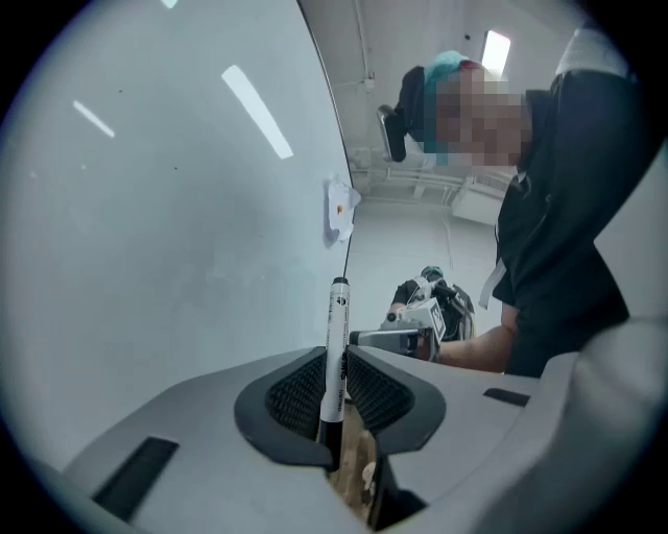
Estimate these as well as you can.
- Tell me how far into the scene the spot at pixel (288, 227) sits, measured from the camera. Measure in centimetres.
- Approximately 26.4 cm.
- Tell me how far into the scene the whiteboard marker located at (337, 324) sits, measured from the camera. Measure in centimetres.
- Approximately 11.5 cm.
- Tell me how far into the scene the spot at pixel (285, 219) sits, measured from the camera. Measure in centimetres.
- Approximately 25.3 cm.
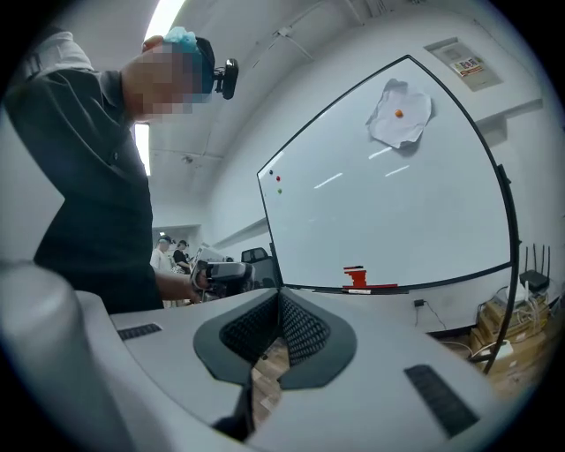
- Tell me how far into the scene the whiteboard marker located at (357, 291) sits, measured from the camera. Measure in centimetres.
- Approximately 52.9 cm.
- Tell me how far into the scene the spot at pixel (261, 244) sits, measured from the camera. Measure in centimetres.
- Approximately 191.1 cm.
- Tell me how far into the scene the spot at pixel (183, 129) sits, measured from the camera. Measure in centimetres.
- Approximately 149.7 cm.
